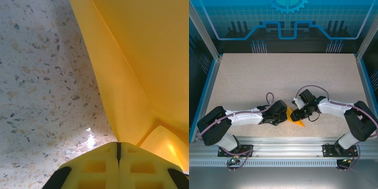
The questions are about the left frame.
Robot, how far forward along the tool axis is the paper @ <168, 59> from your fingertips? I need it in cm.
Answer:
2.9 centimetres.
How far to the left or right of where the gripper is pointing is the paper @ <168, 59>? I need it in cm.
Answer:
Right: 3.0 centimetres.
